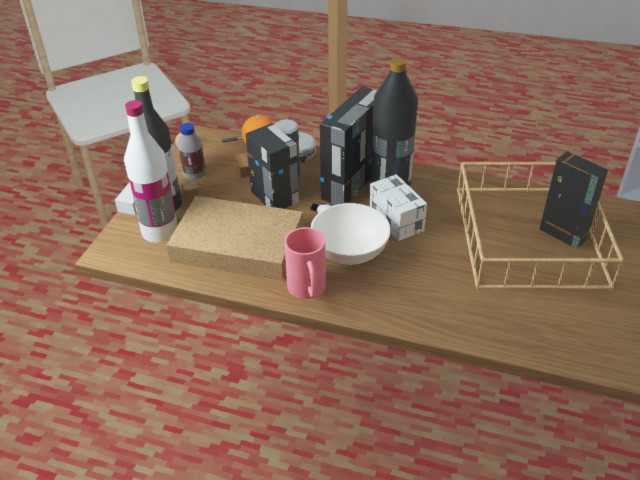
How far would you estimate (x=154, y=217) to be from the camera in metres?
1.447

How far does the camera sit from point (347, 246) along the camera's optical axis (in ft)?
4.815

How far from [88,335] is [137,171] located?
1258 mm

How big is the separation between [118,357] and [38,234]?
757 millimetres

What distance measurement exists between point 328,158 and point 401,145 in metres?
0.151

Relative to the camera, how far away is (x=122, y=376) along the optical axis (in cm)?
233.2

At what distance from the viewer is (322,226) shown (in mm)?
1472

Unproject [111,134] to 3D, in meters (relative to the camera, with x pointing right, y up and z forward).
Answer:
(-0.733, 0.371, 2.565)

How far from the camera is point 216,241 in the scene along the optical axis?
1420mm

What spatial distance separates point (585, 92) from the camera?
3.591 meters

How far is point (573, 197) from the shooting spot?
1.401 m

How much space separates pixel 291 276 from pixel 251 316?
1205 millimetres

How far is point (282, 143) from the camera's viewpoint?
1478 millimetres

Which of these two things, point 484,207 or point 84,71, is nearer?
point 484,207

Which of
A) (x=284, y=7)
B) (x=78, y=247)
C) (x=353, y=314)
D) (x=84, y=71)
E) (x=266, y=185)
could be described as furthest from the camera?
(x=284, y=7)

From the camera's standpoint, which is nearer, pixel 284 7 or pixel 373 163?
pixel 373 163

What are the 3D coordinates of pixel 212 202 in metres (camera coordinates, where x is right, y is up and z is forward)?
(-0.222, 0.078, 1.510)
